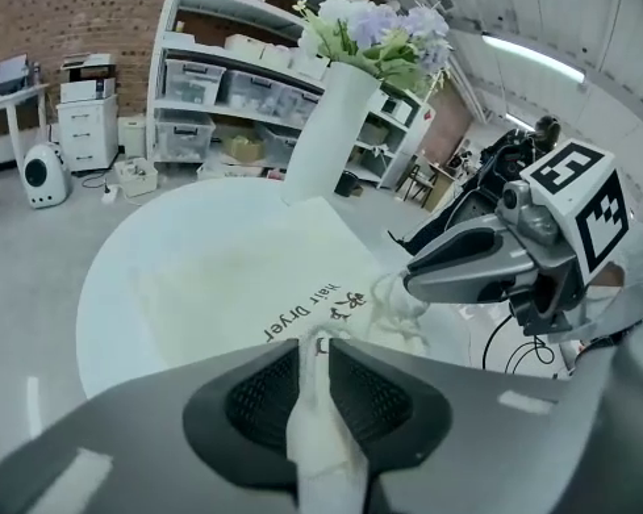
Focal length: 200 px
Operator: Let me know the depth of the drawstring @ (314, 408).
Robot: 137 mm
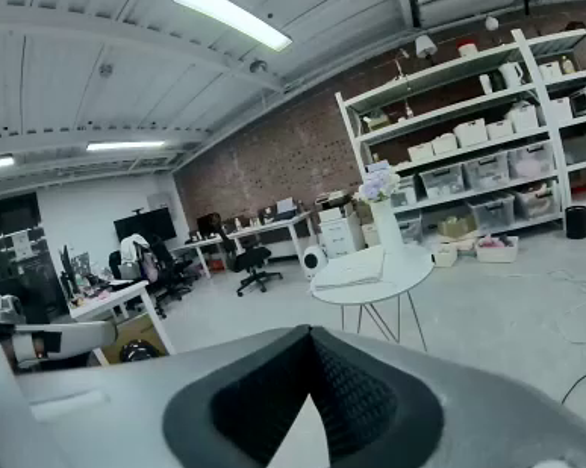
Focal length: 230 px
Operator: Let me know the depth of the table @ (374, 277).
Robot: 746 mm
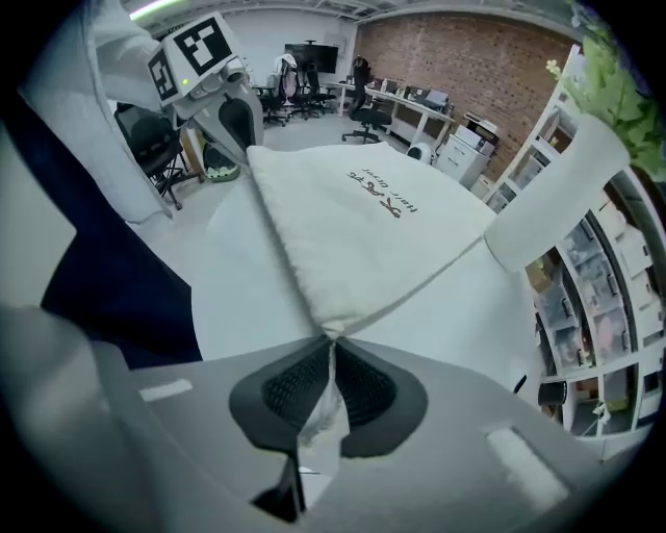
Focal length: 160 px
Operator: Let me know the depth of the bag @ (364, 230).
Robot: 151 mm
